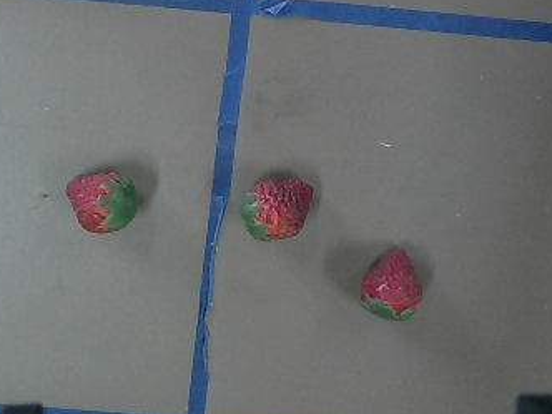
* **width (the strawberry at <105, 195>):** 1.2 in
